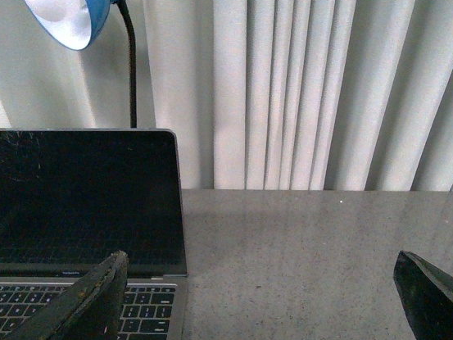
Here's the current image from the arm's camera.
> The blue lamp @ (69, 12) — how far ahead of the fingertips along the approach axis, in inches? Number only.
12.8
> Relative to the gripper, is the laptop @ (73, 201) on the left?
yes
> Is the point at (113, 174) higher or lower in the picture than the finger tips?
higher
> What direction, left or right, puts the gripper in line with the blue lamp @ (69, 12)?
left
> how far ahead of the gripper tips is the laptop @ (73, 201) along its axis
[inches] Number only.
9.0
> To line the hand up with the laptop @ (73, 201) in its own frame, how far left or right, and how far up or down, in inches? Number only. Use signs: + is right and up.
-7.1, -4.9
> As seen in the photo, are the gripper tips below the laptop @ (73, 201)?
yes
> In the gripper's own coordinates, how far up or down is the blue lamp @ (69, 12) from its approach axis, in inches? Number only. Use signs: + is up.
2.3
